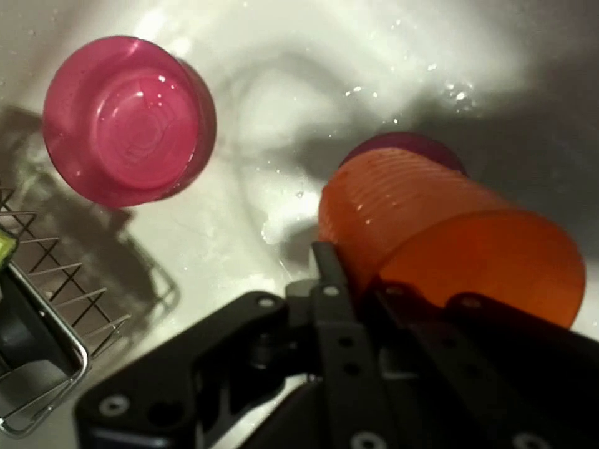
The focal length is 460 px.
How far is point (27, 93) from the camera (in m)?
0.360
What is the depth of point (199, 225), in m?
0.369
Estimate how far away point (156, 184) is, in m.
0.367
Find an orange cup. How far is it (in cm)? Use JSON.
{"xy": [426, 232], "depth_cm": 13.5}
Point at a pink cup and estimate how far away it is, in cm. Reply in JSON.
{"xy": [130, 123], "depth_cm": 37.2}
